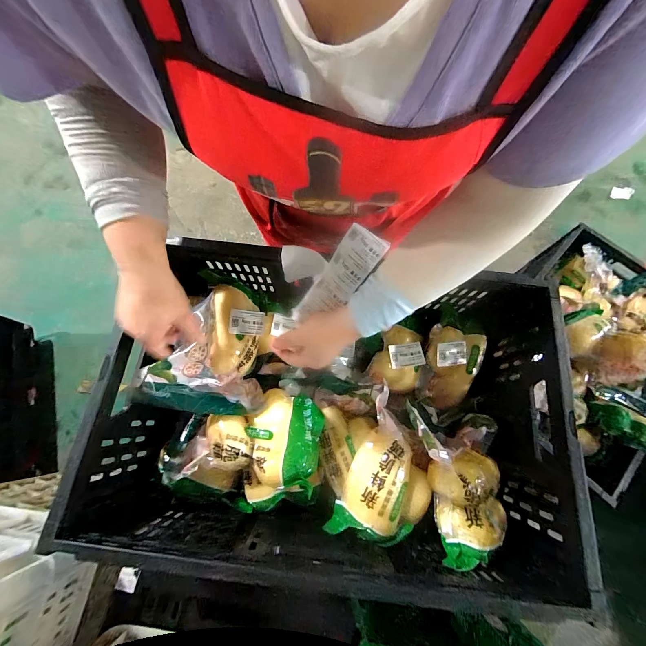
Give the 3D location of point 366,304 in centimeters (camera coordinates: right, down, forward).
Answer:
(5.1, -2.2, 35.1)

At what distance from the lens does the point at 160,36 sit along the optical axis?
0.530 ft

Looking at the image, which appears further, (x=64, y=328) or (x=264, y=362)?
(x=64, y=328)

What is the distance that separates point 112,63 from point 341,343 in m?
0.308

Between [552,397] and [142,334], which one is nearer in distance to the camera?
[142,334]

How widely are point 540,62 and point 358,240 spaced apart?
265 mm

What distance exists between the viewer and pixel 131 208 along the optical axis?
0.309 meters

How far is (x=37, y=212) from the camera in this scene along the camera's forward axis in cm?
157.0

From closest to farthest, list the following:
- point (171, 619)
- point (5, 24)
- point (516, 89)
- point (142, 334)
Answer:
point (516, 89)
point (5, 24)
point (142, 334)
point (171, 619)

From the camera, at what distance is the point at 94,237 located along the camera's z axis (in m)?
1.516

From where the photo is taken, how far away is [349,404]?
51.6 centimetres

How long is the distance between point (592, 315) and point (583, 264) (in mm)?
244

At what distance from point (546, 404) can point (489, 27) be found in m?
0.423

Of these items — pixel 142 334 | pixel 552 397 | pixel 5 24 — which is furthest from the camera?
pixel 552 397

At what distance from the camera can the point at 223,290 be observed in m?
0.482

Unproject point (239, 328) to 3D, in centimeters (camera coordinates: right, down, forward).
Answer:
(-13.4, 0.9, 47.1)

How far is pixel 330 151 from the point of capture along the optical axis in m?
0.201

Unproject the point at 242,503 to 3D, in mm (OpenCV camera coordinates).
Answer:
(-132, 295, 478)

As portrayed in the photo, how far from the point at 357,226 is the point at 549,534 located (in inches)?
18.82

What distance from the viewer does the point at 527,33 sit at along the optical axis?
14.1cm

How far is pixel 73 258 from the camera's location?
140.4cm

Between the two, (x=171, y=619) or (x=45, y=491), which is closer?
(x=171, y=619)

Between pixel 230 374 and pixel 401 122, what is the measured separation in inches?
16.87
